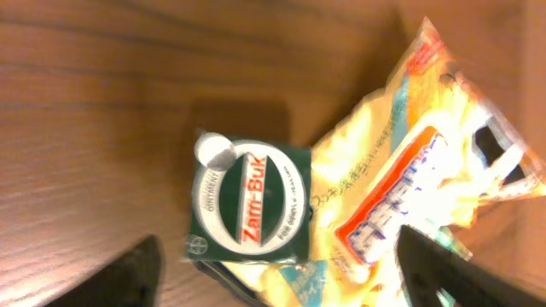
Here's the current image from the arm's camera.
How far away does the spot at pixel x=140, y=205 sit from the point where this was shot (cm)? I'd estimate 14.9 cm.
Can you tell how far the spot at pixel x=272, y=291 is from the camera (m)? 0.149 m or so.
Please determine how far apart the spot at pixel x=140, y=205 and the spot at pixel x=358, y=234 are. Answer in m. Roughly 0.118 m in a straight line.
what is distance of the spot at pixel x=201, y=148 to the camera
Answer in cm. Maybe 13.7 cm.
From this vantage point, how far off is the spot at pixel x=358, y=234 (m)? It's 0.145 m away.
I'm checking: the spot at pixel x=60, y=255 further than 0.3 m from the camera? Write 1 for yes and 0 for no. 0
